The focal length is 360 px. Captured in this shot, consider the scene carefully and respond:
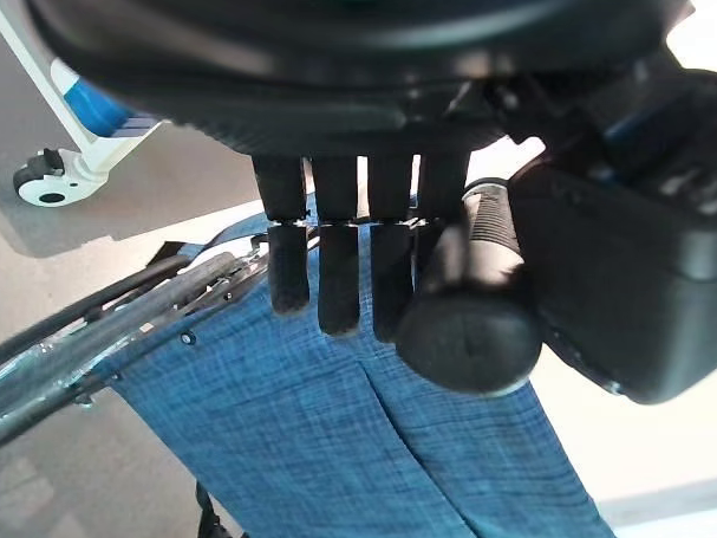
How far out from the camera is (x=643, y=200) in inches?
2.00

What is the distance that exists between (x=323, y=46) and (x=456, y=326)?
56mm

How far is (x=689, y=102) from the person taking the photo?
0.05 meters

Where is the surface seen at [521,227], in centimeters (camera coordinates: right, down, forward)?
(3.4, -0.9, 7.4)

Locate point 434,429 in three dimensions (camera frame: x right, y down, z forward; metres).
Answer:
(0.052, 0.110, 0.240)

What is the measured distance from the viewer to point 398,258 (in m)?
0.12

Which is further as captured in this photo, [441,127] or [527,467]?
[527,467]

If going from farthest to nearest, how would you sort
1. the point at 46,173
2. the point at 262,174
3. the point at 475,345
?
the point at 46,173 → the point at 262,174 → the point at 475,345

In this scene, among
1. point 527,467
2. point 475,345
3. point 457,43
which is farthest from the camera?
point 527,467

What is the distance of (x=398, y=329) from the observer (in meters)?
0.09

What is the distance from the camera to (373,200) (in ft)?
0.37

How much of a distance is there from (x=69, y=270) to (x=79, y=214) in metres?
0.12

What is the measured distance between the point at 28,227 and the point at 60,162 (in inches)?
5.54

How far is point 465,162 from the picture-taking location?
0.339 feet

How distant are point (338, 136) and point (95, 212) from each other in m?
0.91

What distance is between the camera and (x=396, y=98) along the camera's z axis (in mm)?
62

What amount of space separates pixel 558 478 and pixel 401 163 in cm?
25.0

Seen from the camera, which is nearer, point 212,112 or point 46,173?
point 212,112

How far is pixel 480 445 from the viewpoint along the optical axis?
9.05 inches

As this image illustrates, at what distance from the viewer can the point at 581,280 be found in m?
0.06

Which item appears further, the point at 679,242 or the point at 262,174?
the point at 262,174

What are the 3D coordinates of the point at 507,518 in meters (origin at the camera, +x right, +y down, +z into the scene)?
(0.106, 0.178, 0.247)

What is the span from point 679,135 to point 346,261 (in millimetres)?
99
